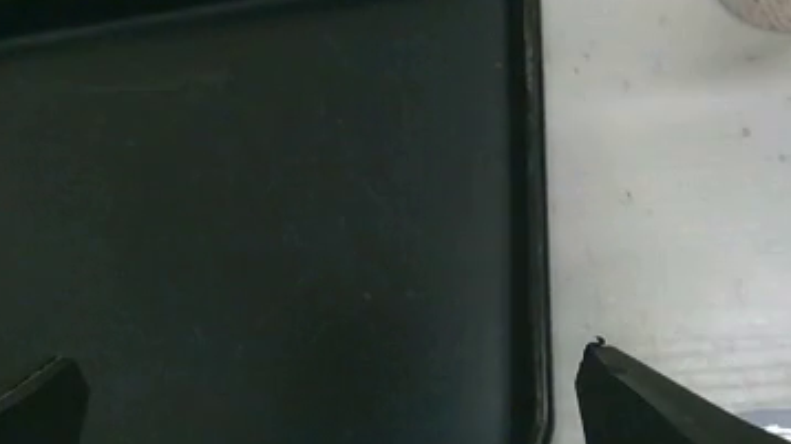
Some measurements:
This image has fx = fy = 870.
the black tray at column 233, row 175 forward distance from tips along the gripper's pointing direction ... 16.7cm
the black tray at column 233, row 175 lateral position vs fingertips ... left: 4.3cm
